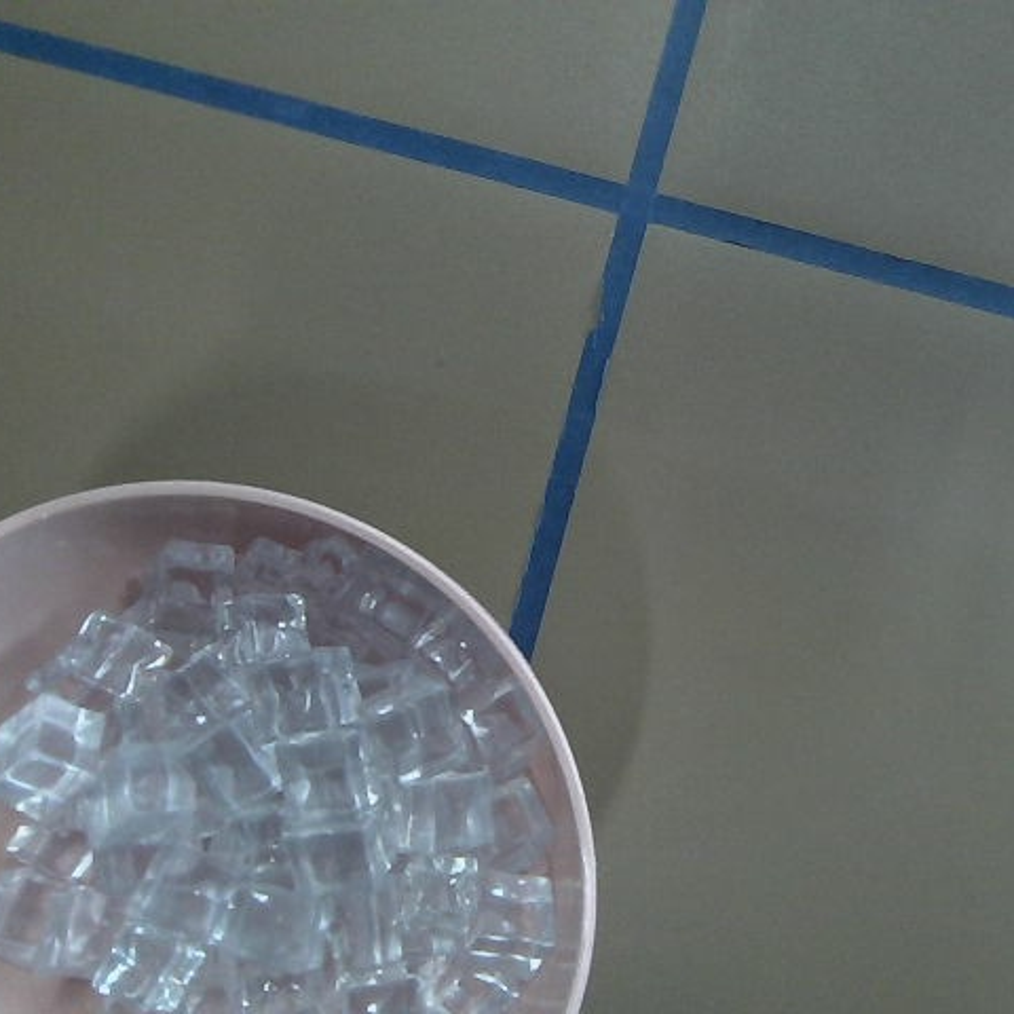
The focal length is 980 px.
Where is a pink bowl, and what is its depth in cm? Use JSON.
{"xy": [62, 560], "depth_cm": 26.5}
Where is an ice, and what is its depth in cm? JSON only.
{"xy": [43, 761], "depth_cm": 26.2}
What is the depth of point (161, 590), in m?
0.285
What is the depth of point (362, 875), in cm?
27.3
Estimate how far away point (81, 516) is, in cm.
24.2
